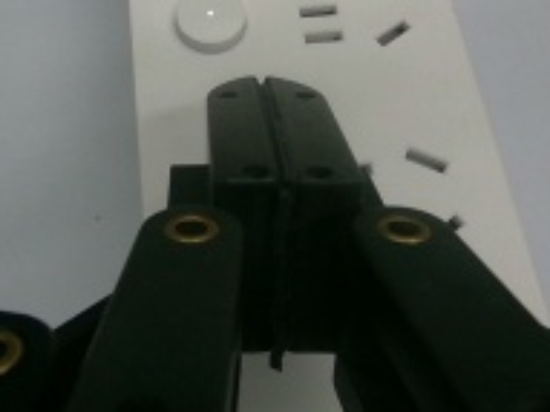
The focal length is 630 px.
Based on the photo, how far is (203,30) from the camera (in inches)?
4.92

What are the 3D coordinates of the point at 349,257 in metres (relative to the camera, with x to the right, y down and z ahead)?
(0.009, 0.006, 0.080)

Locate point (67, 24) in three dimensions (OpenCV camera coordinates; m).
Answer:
(-0.056, -0.049, 0.162)

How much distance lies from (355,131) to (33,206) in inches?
3.06

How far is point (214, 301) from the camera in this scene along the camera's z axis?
6.5 centimetres

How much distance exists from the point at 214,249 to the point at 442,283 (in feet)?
0.084

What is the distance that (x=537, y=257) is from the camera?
154mm

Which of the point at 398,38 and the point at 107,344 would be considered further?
the point at 398,38

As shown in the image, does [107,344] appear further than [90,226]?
No

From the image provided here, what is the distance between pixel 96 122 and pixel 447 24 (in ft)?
0.280

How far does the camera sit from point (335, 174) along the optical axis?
0.273 feet

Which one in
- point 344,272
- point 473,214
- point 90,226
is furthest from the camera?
point 90,226

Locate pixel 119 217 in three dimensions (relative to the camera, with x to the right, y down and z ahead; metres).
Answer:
(-0.037, 0.003, 0.145)

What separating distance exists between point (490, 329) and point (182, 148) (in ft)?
0.199

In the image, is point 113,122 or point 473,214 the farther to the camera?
point 113,122

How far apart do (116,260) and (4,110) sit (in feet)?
0.164

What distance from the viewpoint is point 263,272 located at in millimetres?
85

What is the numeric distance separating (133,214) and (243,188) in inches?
2.76

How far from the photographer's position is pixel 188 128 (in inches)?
4.49

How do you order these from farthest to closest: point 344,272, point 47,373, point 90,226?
point 90,226
point 344,272
point 47,373

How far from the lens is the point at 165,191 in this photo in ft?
0.339

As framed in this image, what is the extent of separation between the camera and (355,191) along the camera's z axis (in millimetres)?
82

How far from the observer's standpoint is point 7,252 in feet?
0.460
